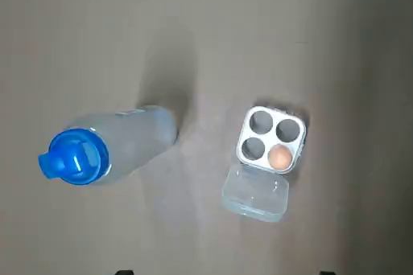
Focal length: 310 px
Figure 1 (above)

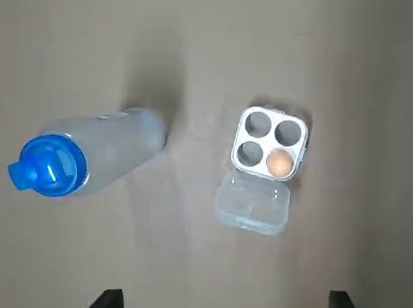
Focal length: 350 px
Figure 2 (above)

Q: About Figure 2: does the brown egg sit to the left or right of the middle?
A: Right
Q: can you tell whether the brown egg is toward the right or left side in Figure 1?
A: Right
